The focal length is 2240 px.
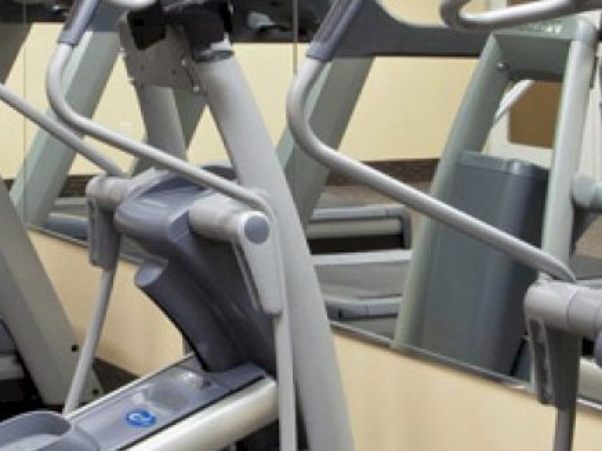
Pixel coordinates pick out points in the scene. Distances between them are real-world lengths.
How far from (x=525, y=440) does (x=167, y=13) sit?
2.92 ft

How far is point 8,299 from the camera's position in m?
4.80

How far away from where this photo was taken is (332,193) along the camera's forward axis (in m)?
4.78

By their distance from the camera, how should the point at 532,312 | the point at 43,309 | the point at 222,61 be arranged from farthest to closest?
the point at 43,309, the point at 222,61, the point at 532,312

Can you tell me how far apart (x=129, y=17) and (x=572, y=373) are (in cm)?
112

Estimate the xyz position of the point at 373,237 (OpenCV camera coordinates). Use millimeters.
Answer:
(156, 27, 4842)

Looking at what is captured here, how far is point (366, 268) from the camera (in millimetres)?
4462

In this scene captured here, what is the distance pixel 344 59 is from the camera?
4.36 m

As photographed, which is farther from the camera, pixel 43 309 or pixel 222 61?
pixel 43 309

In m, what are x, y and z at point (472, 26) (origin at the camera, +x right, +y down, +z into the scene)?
(0.18, -0.21, 2.40)

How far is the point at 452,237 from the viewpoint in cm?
408

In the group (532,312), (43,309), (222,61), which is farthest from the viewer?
(43,309)

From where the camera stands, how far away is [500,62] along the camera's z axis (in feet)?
13.5

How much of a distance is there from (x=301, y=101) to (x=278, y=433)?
4.14ft

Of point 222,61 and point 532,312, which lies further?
point 222,61

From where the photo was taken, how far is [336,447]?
3437 mm

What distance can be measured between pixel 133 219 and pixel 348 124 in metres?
0.87

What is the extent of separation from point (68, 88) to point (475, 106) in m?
1.69

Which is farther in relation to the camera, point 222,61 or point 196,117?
point 196,117

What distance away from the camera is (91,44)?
5604 mm

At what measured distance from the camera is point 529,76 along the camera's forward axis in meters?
4.04

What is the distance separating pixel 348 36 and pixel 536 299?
5.21ft

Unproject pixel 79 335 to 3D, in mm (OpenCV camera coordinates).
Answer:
(-534, 266, 5390)
